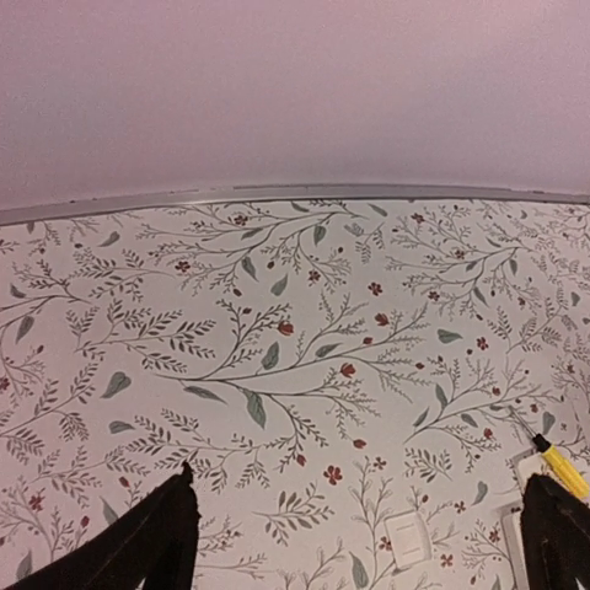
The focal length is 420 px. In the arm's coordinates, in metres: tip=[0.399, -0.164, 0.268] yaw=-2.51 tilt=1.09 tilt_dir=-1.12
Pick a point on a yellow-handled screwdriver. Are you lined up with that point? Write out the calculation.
Yellow-handled screwdriver: at (561, 466)
Going straight down, the gripper lands at: (258, 528)
Gap right in the picture: about 0.315 m
Gap up in the picture: about 0.056 m
Picture right, in the arm's axes = (cos(yaw), sin(yaw)) = (cos(-2.51), sin(-2.51)) = (-0.807, -0.590)
Picture up, in the arm's axes = (-sin(yaw), cos(yaw)) = (0.590, -0.807)
Move = gap right * picture right + gap up * picture up = 0.315 * (-0.807, -0.590) + 0.056 * (0.590, -0.807) = (-0.221, -0.231) m
Target = tip + move = (0.399, -0.164) + (-0.221, -0.231) = (0.178, -0.395) m
Length of the move = sqrt((-0.221)^2 + (-0.231)^2) = 0.320 m
Lined up (within 0.02 m)? 0.320 >= 0.02, so no
